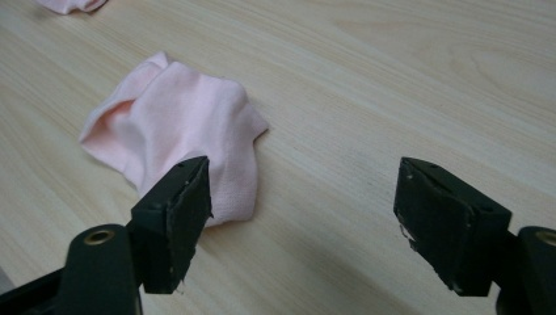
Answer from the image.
Depth estimate for pixel (345, 208), please. Measure in centimeters. Format: JSON
Answer:
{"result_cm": 14.6}
What's the camera depth reading for pixel (467, 166) (centimeters)? Format: JSON
Answer:
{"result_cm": 14.8}
Out of pixel (291, 145) and pixel (459, 277), which is closer in? Format: JSON
Answer:
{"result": "pixel (459, 277)"}
Range to the crumpled pale pink fabric sock at (184, 135) (centimeters)? Format: JSON
Answer:
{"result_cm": 15.8}
